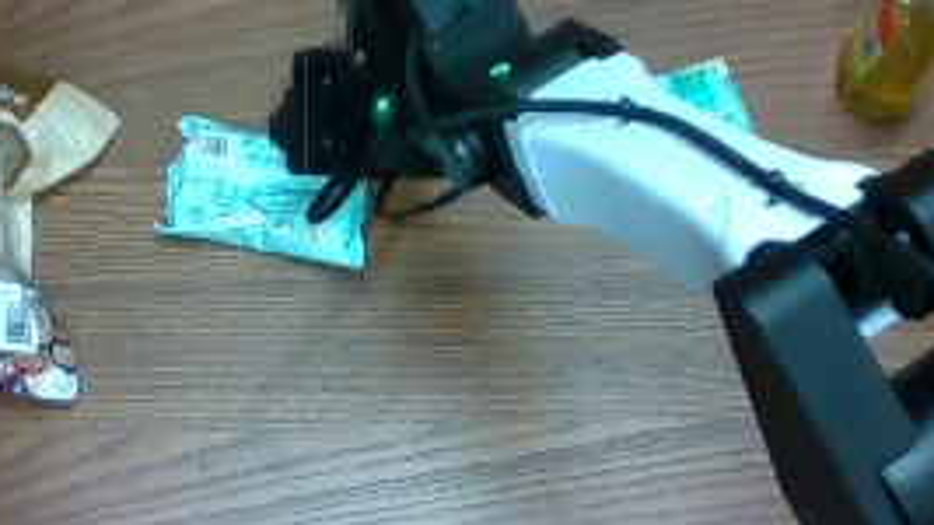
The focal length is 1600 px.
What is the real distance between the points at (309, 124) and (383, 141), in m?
0.041
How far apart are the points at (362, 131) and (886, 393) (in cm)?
37.8
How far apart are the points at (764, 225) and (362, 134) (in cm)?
32.6
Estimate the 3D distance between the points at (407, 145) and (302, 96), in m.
0.064
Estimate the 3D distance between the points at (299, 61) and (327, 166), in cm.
5.7
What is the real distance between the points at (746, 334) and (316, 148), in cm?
36.0
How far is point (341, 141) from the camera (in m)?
0.846
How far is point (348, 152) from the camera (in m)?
0.849
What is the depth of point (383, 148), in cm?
82.9
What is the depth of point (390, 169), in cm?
86.4
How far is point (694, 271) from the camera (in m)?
0.595
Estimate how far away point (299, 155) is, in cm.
83.8
